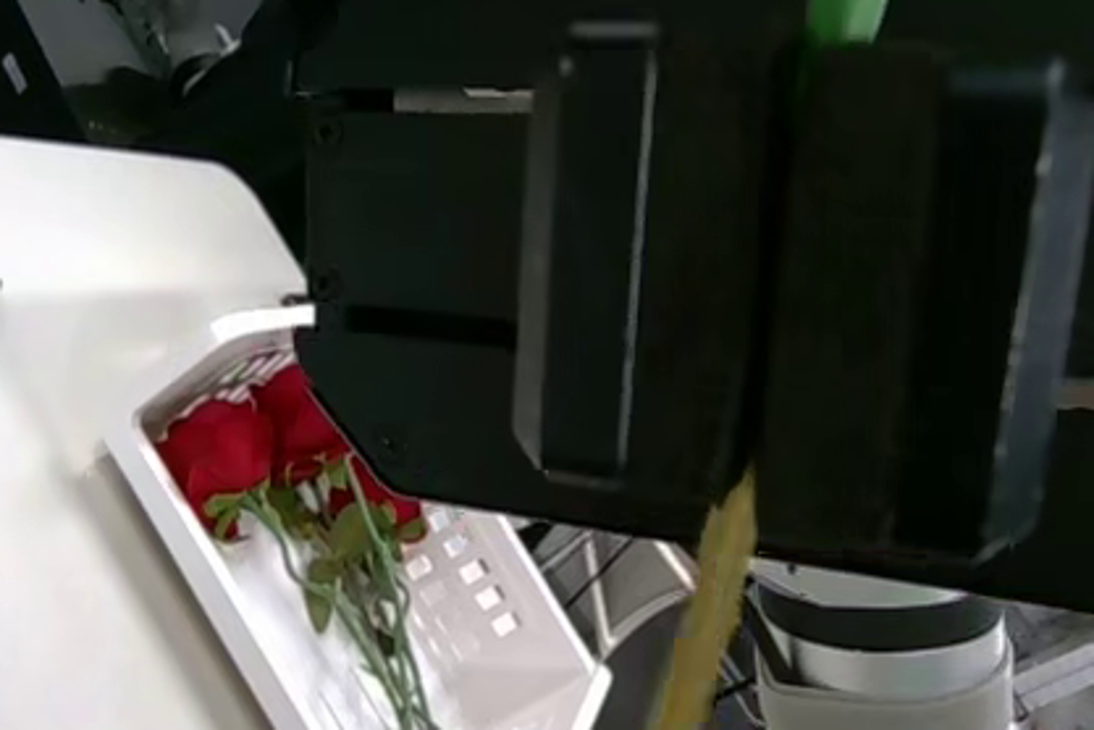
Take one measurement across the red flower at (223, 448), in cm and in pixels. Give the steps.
Real size ≈ 6.9 cm
Opposite edges: (179, 485), (262, 416)
Size in pixels = √((262 - 179)² + (485 - 416)²) = 108 px
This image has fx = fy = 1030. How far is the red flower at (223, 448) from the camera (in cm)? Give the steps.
Distance = focal length · real size / size in pixels = 1030 · 6.9 / 108 = 65.8 cm
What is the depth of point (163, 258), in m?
0.843
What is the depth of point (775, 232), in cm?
7.1
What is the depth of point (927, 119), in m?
0.065
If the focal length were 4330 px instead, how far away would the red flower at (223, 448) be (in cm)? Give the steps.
Distance = focal length · real size / size in pixels = 4330 · 6.9 / 108 = 276.6 cm
